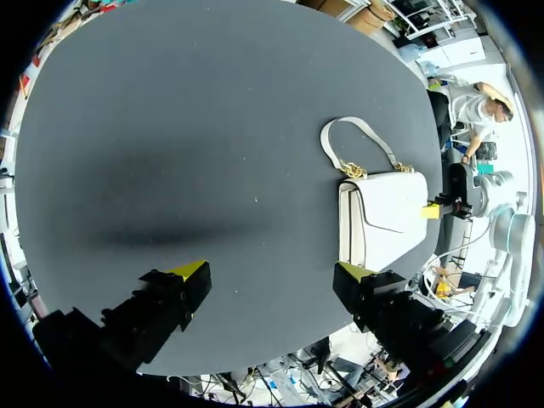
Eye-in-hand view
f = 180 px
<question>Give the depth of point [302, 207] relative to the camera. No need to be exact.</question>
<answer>Approximately 224 mm.</answer>
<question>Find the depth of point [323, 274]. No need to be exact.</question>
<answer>Approximately 247 mm.</answer>
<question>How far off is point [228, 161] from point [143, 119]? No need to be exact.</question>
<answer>Approximately 115 mm.</answer>
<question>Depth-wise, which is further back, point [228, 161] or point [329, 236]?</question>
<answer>Point [329, 236].</answer>
